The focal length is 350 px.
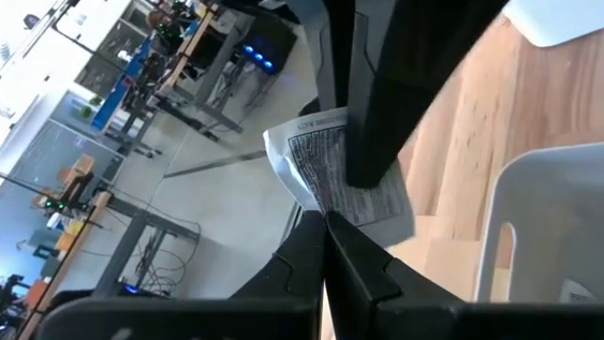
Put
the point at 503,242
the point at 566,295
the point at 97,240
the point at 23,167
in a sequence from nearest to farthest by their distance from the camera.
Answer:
the point at 566,295 → the point at 503,242 → the point at 97,240 → the point at 23,167

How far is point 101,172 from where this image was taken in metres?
3.87

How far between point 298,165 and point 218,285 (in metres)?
2.60

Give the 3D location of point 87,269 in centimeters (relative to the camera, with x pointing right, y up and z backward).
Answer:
(-202.3, -94.0, -321.7)

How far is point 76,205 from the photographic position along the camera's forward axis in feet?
11.76

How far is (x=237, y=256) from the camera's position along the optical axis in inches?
97.99

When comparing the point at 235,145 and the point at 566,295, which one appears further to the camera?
the point at 235,145

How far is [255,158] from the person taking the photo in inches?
123.56

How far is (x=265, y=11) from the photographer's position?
0.608ft

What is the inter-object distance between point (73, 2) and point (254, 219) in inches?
129.15

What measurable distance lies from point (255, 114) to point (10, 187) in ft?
8.68

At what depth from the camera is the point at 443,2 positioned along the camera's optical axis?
0.298 ft

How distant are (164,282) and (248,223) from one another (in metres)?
0.96

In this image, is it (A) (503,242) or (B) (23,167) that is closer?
(A) (503,242)

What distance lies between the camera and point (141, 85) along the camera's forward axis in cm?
374.9

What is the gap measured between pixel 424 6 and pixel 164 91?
12.888ft

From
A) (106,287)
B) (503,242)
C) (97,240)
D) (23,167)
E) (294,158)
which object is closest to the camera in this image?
(294,158)

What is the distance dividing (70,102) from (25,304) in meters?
2.15

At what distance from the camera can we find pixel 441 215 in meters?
0.33

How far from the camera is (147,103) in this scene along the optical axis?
12.729ft

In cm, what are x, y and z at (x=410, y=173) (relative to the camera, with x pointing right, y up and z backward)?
(12.1, -0.4, -39.0)

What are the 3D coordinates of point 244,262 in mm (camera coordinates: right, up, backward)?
(-399, -634, -2381)
